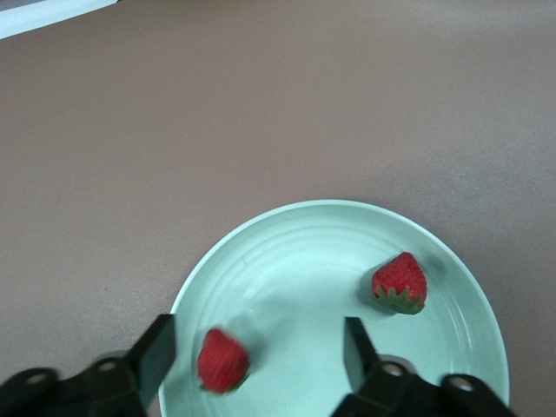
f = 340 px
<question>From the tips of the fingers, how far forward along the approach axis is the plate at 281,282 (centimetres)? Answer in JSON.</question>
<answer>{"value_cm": 5.5}</answer>
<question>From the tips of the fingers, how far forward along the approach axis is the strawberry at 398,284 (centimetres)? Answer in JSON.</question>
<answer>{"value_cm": 3.1}</answer>
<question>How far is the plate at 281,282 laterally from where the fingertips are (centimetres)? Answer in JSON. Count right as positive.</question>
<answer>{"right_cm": 1.0}</answer>
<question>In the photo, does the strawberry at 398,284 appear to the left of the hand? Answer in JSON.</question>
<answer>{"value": false}</answer>
